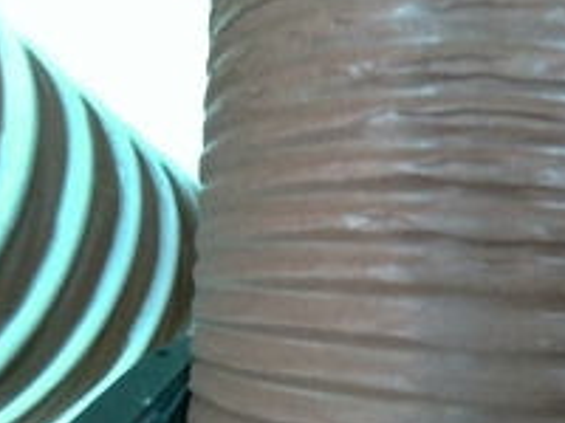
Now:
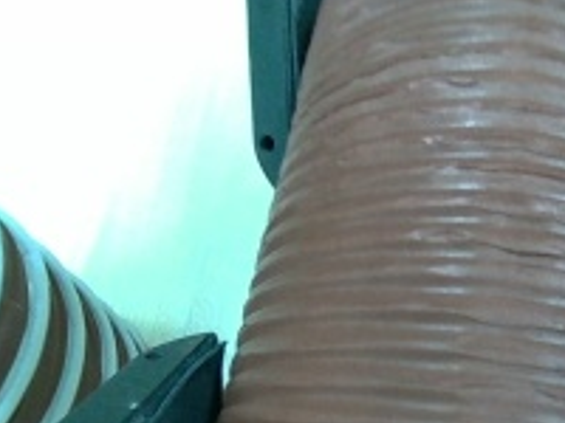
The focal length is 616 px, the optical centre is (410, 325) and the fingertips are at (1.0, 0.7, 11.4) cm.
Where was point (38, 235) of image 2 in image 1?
[121, 115]
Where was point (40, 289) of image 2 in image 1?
[130, 172]
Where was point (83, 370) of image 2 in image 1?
[178, 256]
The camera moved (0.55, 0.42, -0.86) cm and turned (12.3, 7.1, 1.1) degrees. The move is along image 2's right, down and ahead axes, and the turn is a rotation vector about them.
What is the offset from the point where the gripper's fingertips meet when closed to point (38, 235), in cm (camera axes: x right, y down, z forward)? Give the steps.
In image 1: (121, 115)
Lens distortion: small, but there's too little parallax to triangulate reliably
Estimated depth ≈ 21.0 cm
Right of the camera = (x - centre x) × depth / focal length = (38 - 410) × 21.0 / 616 = -12.7 cm
Down from the camera = (y - centre y) × depth / focal length = (235 - 325) × 21.0 / 616 = -3.1 cm
Offset = (right, down, depth) - fingertips = (-12.7, -3.1, 21.0) - (1.0, 0.7, 11.4) = (-13.7, -3.8, 9.6) cm
If I closed now, would that point be between the fingertips? no
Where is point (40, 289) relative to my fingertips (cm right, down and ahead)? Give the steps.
In image 1: (130, 172)
Lens distortion: small
Without the rotation = (130, 172) rotated by (-12.3, -7.1, -1.1) degrees = (40, 308)
Shift in y = 308 - 289 = 19 px
Pixels from centre = 308 - 325 = -17 px
Depth = (focal length × move down - pixels from centre × move ahead) / shift = (616 × 0.42 - (-17) × (-0.86)) / 19 = (258.72 - 14.62) / 19 = 244.1 / 19 = 12.8 cm
Right of the camera = (x - centre x) × depth / focal length = (40 - 410) × 12.8 / 616 = -7.7 cm
Down from the camera = (y - centre y) × depth / focal length = (289 - 325) × 12.8 / 616 = -0.7 cm
Offset = (right, down, depth) - fingertips = (-7.7, -0.7, 12.8) - (1.0, 0.7, 11.4) = (-8.7, -1.4, 1.4) cm
If I closed now, would that point be between the fingertips? no
